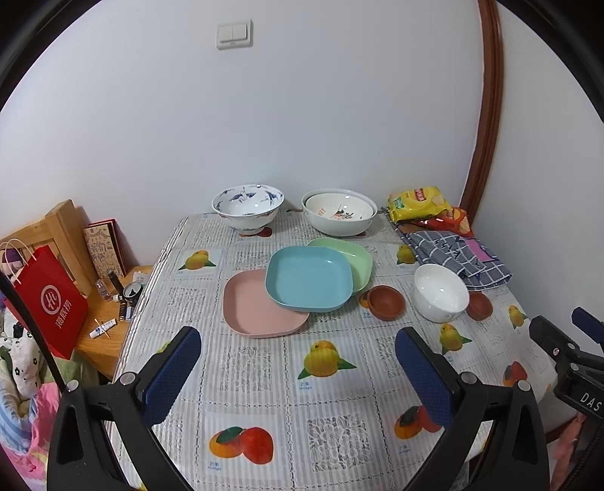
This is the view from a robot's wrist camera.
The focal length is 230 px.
[request] depth from camera for the surface at (214, 260)
[reply] roughly 48.4 centimeters
[request] So how far is the surface at (273, 77) from the surface at (214, 260)?
[reply] roughly 47.1 centimeters
[request] camera to the surface at (230, 235) distance pls
[reply] roughly 56.0 centimeters
[request] whats closer to the camera the surface at (283, 277) or the surface at (438, 127)
[reply] the surface at (283, 277)
[request] how far between the surface at (374, 129) and the surface at (230, 235)
[reply] roughly 48.6 centimeters
[request] distance from camera to the surface at (374, 129)?
[reply] roughly 54.6 centimeters
[request] How far off is the surface at (247, 374) from whoever took this picture?
[reply] roughly 29.9 centimeters
[request] Estimate depth: the surface at (273, 77).
[reply] roughly 44.0 centimeters
